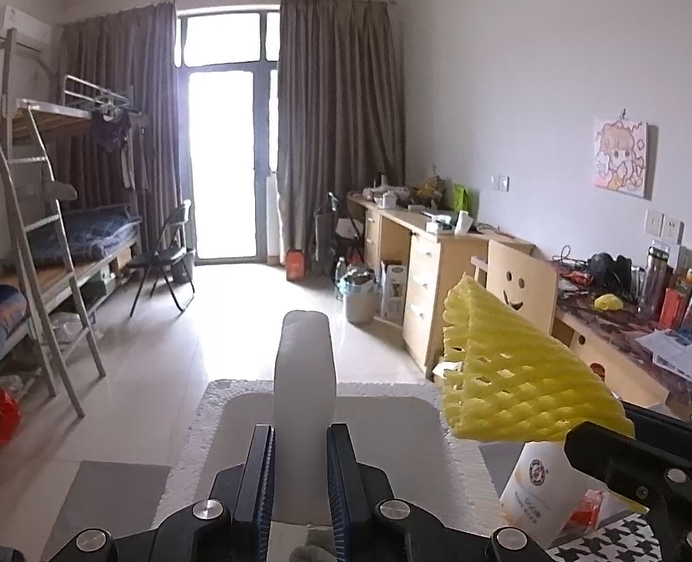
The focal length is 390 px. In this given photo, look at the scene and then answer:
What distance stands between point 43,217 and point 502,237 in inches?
87.51

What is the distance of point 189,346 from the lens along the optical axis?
2089mm

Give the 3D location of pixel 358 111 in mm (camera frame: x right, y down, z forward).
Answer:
(153, -1609, 3406)

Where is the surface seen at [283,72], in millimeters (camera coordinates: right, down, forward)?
(-507, -1943, 3147)

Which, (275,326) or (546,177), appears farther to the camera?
(275,326)

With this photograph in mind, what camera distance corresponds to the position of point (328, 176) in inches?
138.32

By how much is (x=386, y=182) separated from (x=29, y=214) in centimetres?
281.4

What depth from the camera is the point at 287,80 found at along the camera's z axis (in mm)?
3181

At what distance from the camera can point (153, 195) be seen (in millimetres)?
3113

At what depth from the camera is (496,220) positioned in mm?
2171

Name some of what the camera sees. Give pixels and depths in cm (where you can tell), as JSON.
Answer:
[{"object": "white foam box", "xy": [334, 419]}, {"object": "white foam sheet", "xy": [304, 369], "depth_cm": 12.8}]

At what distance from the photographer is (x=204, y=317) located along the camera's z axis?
247.8cm

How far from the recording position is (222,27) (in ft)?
9.965

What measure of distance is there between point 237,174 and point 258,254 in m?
0.822

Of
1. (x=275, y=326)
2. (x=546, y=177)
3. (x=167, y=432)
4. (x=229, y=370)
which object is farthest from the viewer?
(x=275, y=326)

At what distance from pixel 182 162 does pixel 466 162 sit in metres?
2.449

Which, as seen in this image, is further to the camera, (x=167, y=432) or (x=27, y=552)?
(x=167, y=432)

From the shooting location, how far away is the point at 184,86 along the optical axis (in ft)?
10.104
